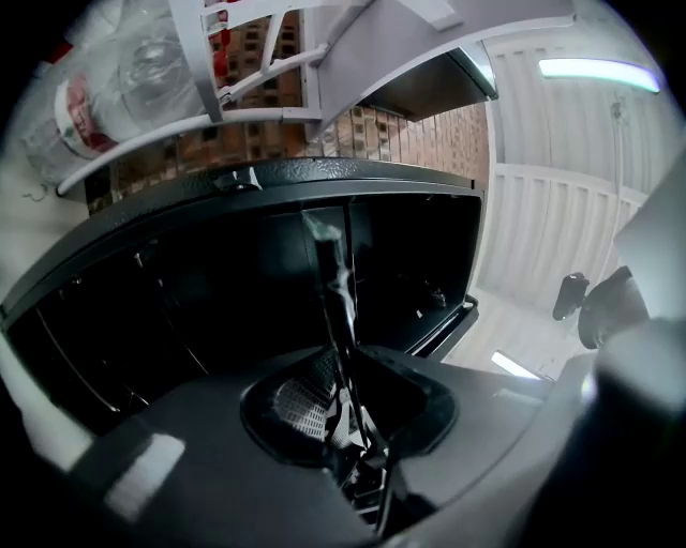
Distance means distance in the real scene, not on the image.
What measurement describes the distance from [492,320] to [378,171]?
9.088ft

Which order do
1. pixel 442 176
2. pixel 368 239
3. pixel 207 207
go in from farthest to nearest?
pixel 368 239 > pixel 442 176 > pixel 207 207

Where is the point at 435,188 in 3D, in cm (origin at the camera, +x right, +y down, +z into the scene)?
(13.0, -11.5, 19.9)

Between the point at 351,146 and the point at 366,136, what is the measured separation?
3.24 inches

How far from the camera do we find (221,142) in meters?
0.31

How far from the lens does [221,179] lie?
0.276 feet

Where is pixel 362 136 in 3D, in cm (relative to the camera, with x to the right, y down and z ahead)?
(6.6, -48.9, 49.2)

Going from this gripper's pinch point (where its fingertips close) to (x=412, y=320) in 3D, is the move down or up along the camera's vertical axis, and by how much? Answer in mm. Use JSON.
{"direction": "down", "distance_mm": 81}

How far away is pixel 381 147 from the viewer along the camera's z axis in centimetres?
54.0

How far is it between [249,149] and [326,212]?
295mm

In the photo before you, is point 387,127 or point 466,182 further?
point 387,127

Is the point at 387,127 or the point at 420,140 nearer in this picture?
the point at 387,127

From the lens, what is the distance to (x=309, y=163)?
0.370 feet

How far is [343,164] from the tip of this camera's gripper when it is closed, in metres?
0.15

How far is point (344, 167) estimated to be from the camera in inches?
5.04

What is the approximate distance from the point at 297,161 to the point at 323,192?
0.106 ft

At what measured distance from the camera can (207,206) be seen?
0.282 feet

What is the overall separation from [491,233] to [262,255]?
7.804 feet

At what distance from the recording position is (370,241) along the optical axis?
0.57m

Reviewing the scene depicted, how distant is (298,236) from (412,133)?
0.70 metres

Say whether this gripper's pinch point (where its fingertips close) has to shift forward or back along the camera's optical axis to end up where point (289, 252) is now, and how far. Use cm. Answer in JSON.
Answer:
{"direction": "forward", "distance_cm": 32.5}

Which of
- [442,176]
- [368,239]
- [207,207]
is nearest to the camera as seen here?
[207,207]

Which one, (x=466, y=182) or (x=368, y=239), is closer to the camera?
(x=466, y=182)

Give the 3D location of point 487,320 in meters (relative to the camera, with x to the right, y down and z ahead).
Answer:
(2.078, 0.751, 1.848)

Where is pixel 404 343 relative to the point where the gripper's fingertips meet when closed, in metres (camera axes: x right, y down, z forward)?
(0.128, 0.114, 0.225)

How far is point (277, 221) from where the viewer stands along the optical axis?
39.0 cm

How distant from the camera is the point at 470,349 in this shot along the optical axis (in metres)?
2.18
